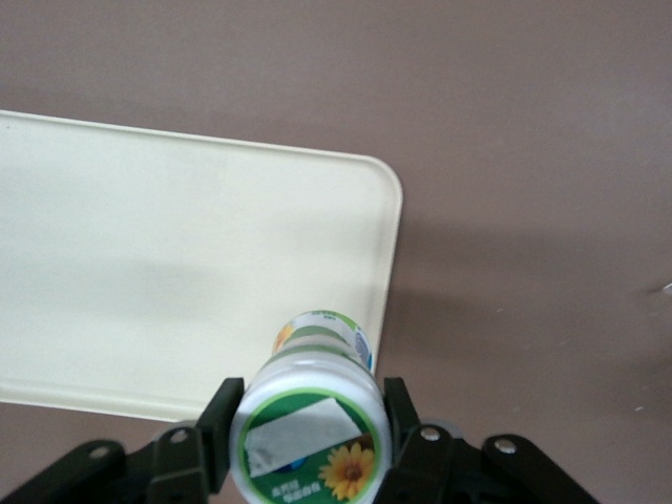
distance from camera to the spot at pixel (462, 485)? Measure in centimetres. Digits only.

9.5

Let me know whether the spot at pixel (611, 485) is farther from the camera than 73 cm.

No

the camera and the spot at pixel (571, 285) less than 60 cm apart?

Yes

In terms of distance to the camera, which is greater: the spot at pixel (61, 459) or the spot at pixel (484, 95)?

spot at pixel (484, 95)

